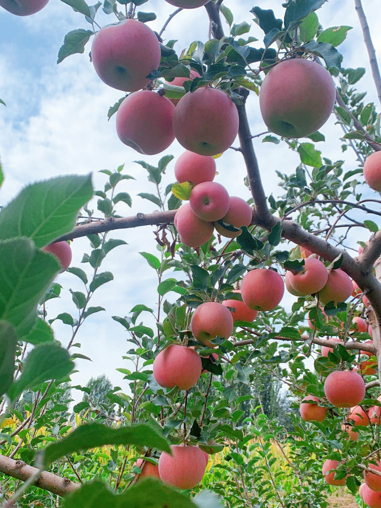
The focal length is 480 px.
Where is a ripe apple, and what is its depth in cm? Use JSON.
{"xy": [296, 98], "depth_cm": 48.0}
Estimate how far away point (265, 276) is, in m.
0.661
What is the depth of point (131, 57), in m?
0.475
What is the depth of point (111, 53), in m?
0.485
